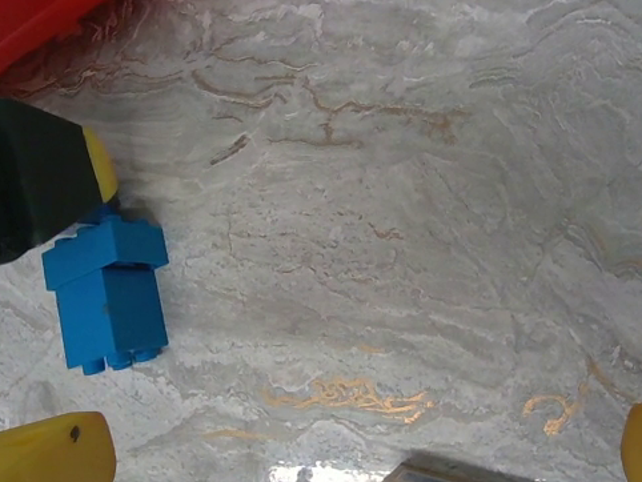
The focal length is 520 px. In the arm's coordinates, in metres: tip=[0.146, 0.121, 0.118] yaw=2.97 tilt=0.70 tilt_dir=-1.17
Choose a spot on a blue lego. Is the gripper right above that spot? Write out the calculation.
Blue lego: at (99, 270)
Spot straight below the gripper: (490, 365)
Error right in the image ≈ -0.165 m
Error up in the image ≈ 0.042 m
Image right, in the arm's axes = (cos(yaw), sin(yaw)) = (cos(2.97), sin(2.97)) = (-0.985, 0.171)
Image up, in the arm's axes = (-sin(yaw), cos(yaw)) = (-0.171, -0.985)
Move = error right × image right + error up × image up = -0.165 × (-0.985, 0.171) + 0.042 × (-0.171, -0.985) = (0.155, -0.070) m
Target = tip + move = (0.146, 0.121) + (0.155, -0.070) = (0.301, 0.051) m
Length of the move = √(0.155² + (-0.070)²) = 0.170 m
Lined up (within 0.02 m)? 0.170 ≥ 0.02, so no
